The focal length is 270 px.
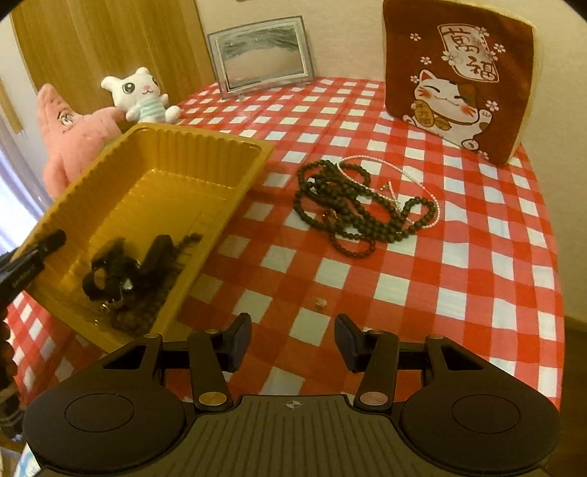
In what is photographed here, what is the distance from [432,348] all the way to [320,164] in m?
0.31

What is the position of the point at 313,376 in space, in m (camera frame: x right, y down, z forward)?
(0.015, 0.092, 0.190)

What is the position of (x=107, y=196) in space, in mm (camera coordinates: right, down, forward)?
(-244, -74, 295)

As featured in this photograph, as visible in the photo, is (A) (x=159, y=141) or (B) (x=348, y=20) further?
(B) (x=348, y=20)

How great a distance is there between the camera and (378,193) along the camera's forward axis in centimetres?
30.3

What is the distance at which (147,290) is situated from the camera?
220mm

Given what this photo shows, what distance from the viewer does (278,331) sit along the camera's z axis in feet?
0.72

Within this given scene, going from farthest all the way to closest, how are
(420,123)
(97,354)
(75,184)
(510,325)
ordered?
(420,123) > (75,184) > (97,354) > (510,325)

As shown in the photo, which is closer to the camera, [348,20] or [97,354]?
[97,354]

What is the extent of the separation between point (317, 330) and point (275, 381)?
5.3 cm

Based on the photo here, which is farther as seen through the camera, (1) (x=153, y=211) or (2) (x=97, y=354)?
(1) (x=153, y=211)

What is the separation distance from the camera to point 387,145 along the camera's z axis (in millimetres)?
361

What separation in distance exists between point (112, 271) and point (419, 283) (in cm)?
28.0

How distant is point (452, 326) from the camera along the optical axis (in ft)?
0.64

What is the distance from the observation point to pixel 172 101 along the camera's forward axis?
613 mm

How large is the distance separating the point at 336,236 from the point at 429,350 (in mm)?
206

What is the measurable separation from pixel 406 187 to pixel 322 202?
0.348ft

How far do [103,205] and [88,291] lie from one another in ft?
0.46

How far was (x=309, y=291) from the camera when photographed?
0.24m

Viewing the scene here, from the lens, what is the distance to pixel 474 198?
0.28 metres

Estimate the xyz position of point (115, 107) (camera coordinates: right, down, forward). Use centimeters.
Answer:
(-37.6, -31.0, 42.9)

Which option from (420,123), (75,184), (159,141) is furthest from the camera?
(420,123)

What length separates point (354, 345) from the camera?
0.301 feet
